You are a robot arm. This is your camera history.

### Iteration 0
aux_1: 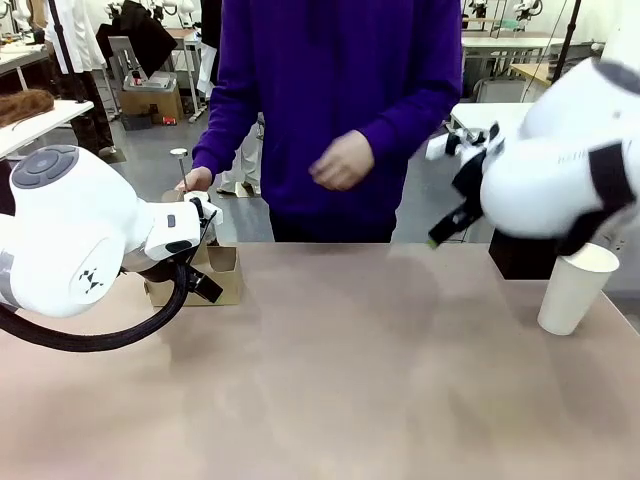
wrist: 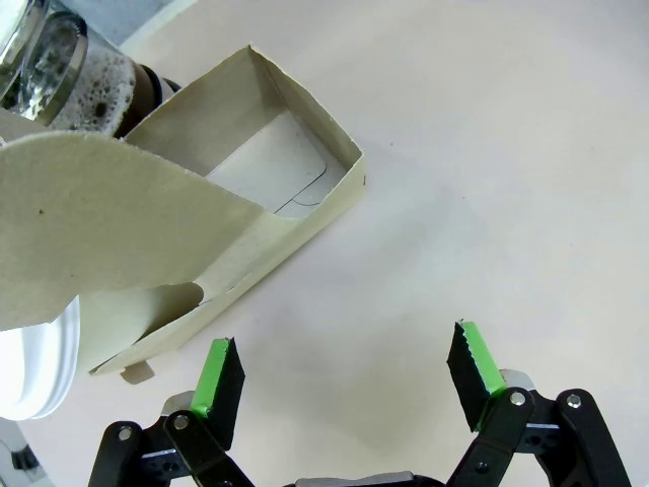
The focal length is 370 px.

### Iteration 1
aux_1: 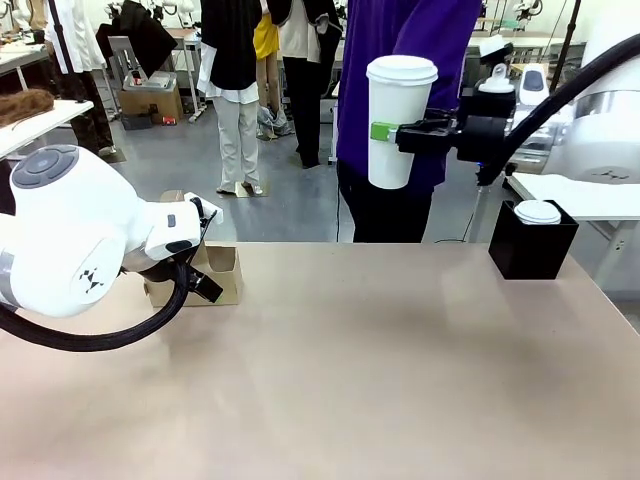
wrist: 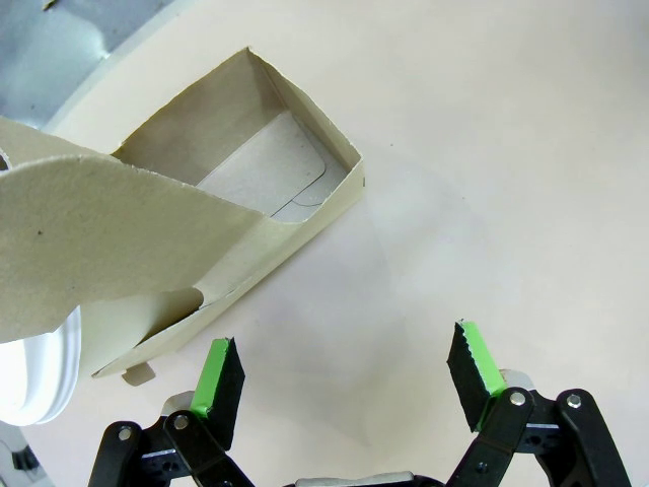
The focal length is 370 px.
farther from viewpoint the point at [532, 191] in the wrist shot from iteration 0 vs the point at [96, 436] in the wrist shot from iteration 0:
The point at [96, 436] in the wrist shot from iteration 0.
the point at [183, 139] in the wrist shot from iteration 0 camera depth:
8.0 inches.
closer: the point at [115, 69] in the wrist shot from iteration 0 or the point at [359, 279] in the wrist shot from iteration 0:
The point at [115, 69] in the wrist shot from iteration 0.
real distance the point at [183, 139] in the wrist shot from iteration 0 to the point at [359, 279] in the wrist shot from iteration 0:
5.6 inches.
